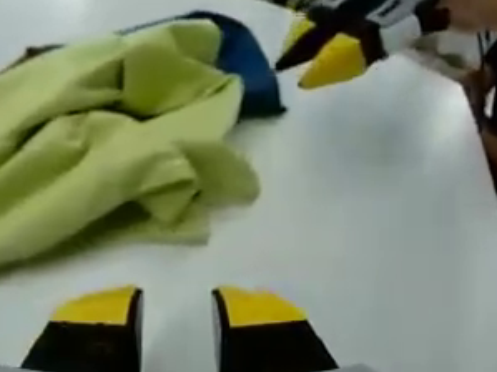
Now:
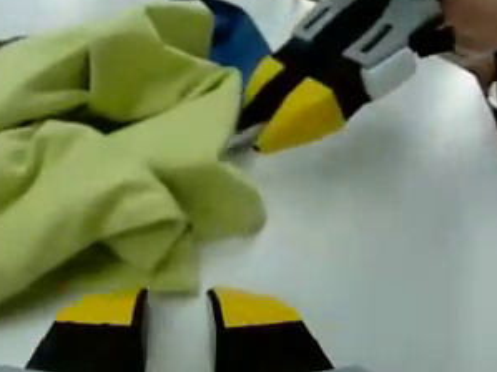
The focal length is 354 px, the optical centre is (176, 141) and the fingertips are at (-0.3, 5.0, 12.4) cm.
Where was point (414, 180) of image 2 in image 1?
[398, 172]
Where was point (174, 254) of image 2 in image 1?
[188, 212]
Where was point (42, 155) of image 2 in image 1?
[91, 135]
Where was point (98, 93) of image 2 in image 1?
[131, 92]
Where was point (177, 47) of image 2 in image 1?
[192, 57]
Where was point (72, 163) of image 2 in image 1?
[114, 142]
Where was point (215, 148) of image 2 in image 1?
[221, 134]
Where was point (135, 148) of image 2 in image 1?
[162, 132]
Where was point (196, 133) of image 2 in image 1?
[208, 123]
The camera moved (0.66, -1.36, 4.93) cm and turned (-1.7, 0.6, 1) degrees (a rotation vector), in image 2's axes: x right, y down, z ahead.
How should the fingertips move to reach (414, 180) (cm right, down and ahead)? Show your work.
In image 1: (398, 172)
Lens distortion: too large to triangulate
Depth by eye ≈ 19.7 cm
Right of the camera ≈ 16.0 cm
Down from the camera ≈ 2.6 cm
Offset = (right, down, depth) - fingertips = (16.0, 2.6, 19.7) - (-0.3, 5.0, 12.4) = (16.3, -2.4, 7.3) cm
Between the fingers? no
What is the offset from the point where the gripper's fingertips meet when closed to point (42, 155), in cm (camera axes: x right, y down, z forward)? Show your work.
In image 1: (91, 135)
Lens distortion: too large to triangulate
Depth by eye ≈ 13.6 cm
Right of the camera ≈ -5.4 cm
Down from the camera ≈ 0.5 cm
Offset = (right, down, depth) - fingertips = (-5.4, 0.5, 13.6) - (-0.3, 5.0, 12.4) = (-5.1, -4.5, 1.2) cm
Between the fingers? no
